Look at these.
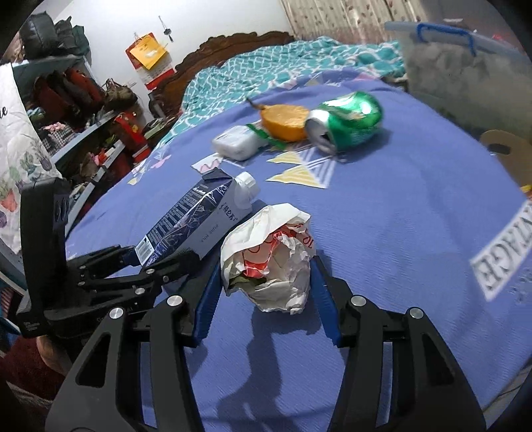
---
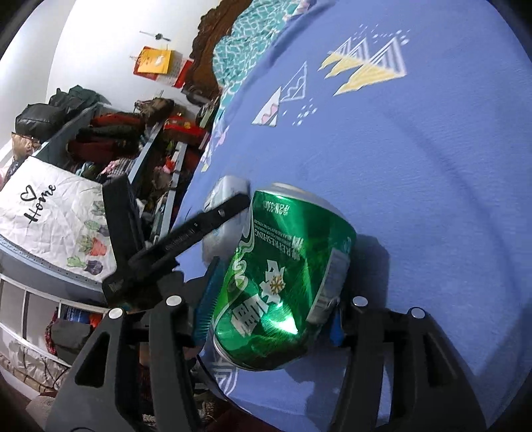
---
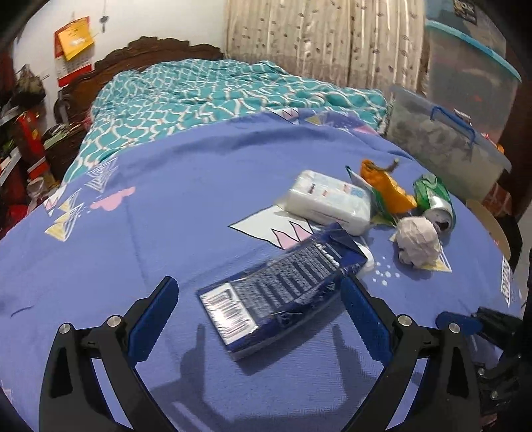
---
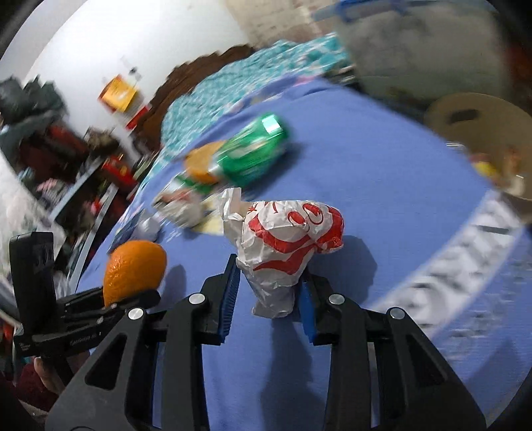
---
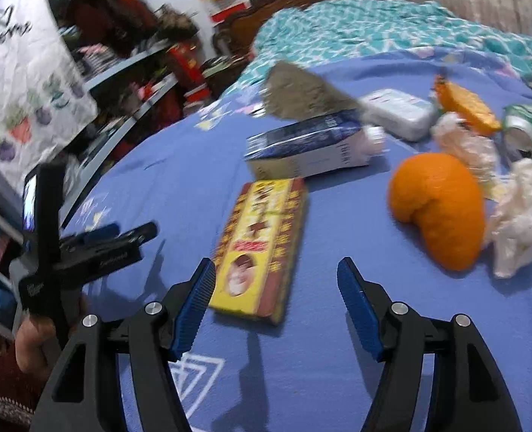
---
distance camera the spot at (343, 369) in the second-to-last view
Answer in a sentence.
The spot at (343, 369) in the second-to-last view is at a depth of 43 millimeters.
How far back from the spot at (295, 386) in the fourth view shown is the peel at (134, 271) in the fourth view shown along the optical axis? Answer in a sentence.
Along the optical axis, the peel at (134, 271) in the fourth view shown lies beyond the spot at (295, 386) in the fourth view shown by 78 millimeters.
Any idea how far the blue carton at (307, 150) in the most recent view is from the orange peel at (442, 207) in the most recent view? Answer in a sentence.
The blue carton at (307, 150) in the most recent view and the orange peel at (442, 207) in the most recent view are 127 millimeters apart.
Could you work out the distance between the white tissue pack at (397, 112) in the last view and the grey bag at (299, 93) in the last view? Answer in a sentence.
The distance from the white tissue pack at (397, 112) in the last view to the grey bag at (299, 93) in the last view is 115 millimeters.
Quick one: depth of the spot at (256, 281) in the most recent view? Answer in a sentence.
In camera coordinates, the spot at (256, 281) in the most recent view has a depth of 152 millimeters.
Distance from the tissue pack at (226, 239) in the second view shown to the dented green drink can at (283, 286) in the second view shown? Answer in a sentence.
The tissue pack at (226, 239) in the second view shown lies at a distance from the dented green drink can at (283, 286) in the second view shown of about 120 millimeters.
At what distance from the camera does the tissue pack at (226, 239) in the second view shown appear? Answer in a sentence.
The estimated depth of the tissue pack at (226, 239) in the second view shown from the camera is 195 millimeters.
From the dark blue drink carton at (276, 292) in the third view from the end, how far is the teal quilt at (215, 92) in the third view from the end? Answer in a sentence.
A straight line from the dark blue drink carton at (276, 292) in the third view from the end to the teal quilt at (215, 92) in the third view from the end would be 971 millimeters long.
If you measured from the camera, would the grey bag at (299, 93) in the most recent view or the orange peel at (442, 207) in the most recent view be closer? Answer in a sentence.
Of the two, the grey bag at (299, 93) in the most recent view and the orange peel at (442, 207) in the most recent view, the one nearest the camera is the orange peel.
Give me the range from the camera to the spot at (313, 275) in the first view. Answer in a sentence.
The depth at the spot at (313, 275) in the first view is 105 millimeters.
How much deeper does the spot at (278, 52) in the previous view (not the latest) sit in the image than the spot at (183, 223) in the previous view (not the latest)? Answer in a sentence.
The depth of the spot at (278, 52) in the previous view (not the latest) exceeds that of the spot at (183, 223) in the previous view (not the latest) by 915 millimeters.
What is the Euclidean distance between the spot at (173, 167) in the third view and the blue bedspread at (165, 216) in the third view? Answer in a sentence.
The Euclidean distance from the spot at (173, 167) in the third view to the blue bedspread at (165, 216) in the third view measures 118 millimeters.
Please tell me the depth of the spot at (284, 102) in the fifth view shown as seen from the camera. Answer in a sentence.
The camera is separated from the spot at (284, 102) in the fifth view shown by 202 millimeters.
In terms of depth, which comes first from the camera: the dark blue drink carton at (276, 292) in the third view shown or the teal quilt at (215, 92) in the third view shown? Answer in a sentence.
Of the dark blue drink carton at (276, 292) in the third view shown and the teal quilt at (215, 92) in the third view shown, nearest the camera position is the dark blue drink carton.
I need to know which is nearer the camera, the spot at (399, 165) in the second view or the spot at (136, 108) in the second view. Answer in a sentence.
Between the spot at (399, 165) in the second view and the spot at (136, 108) in the second view, the one closer to the camera is the spot at (399, 165) in the second view.
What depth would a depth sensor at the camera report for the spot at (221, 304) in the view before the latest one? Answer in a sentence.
The camera is separated from the spot at (221, 304) in the view before the latest one by 76 millimeters.
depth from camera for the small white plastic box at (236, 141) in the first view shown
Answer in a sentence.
The camera sees the small white plastic box at (236, 141) in the first view shown at a depth of 298 millimeters.
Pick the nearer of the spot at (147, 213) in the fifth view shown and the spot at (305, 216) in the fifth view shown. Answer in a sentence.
Of the spot at (305, 216) in the fifth view shown and the spot at (147, 213) in the fifth view shown, the one nearer the lens is the spot at (305, 216) in the fifth view shown.
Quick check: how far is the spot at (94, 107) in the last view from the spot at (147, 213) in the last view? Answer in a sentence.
A string stretched from the spot at (94, 107) in the last view to the spot at (147, 213) in the last view would measure 1059 millimeters.
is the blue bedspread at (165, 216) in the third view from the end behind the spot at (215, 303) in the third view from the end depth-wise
Yes.
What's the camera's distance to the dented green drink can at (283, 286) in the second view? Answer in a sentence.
The dented green drink can at (283, 286) in the second view appears at a camera distance of 84 millimeters.
